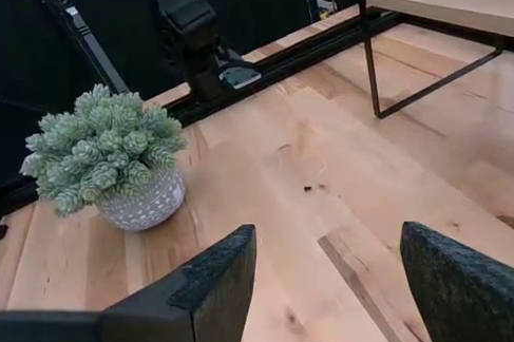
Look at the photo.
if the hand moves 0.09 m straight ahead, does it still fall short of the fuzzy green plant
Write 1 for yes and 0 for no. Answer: 1
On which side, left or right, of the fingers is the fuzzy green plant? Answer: left
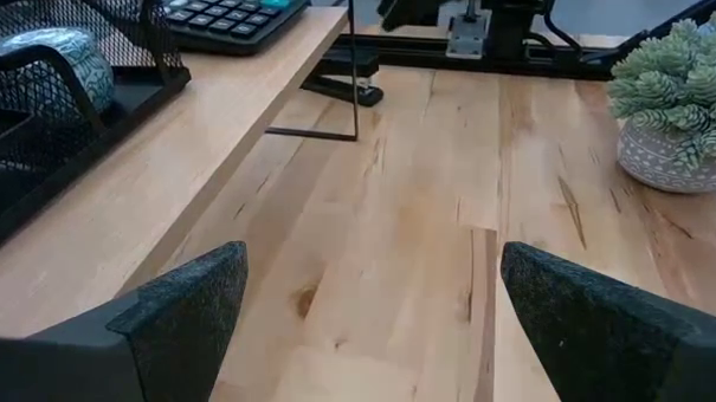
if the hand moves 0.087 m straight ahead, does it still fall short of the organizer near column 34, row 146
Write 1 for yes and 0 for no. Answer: 0
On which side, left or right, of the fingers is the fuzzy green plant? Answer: right
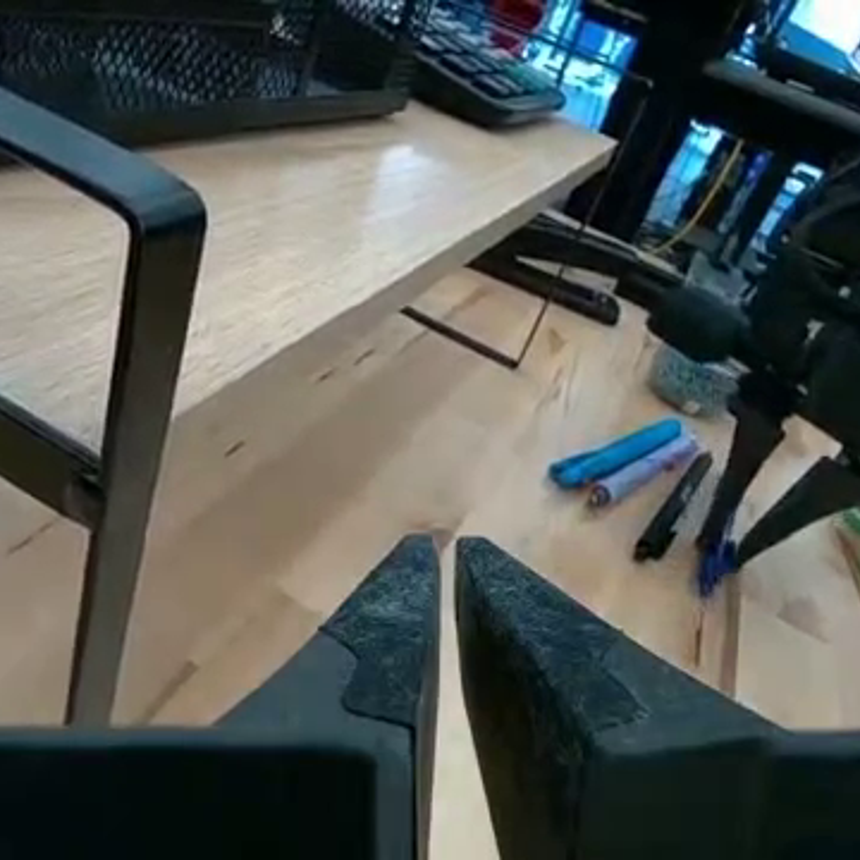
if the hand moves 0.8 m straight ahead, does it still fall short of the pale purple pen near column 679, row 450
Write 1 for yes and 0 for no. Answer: 0
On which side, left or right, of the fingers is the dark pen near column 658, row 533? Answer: right
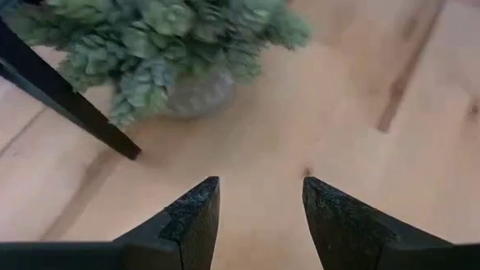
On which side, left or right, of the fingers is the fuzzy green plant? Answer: left
